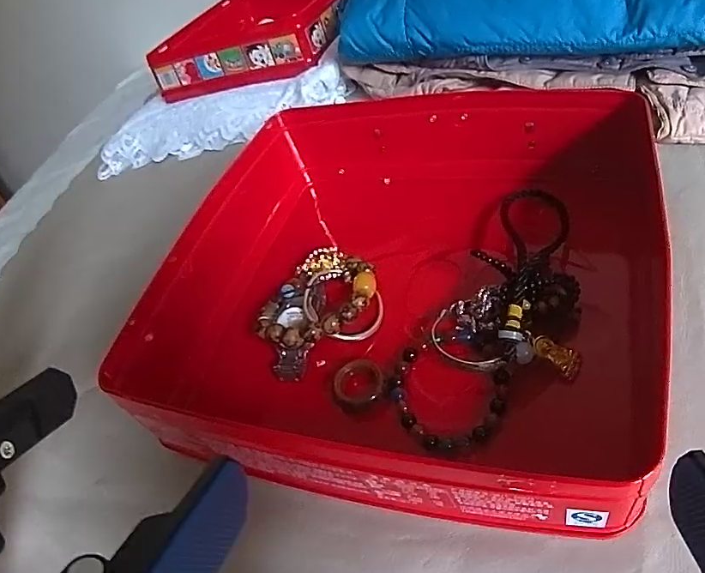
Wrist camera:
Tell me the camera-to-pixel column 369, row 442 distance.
Its depth is about 24.4 centimetres.
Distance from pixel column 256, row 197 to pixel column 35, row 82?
106.0 centimetres or so.
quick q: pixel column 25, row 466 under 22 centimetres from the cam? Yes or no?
no
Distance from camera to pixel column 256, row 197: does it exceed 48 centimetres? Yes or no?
no
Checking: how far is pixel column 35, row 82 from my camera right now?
Looks like 102.0 centimetres.
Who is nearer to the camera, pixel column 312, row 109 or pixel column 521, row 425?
It looks like pixel column 521, row 425 is nearer.
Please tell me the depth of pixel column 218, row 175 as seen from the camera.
That's 46.7 centimetres.
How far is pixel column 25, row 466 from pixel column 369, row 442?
26.6 centimetres or so.
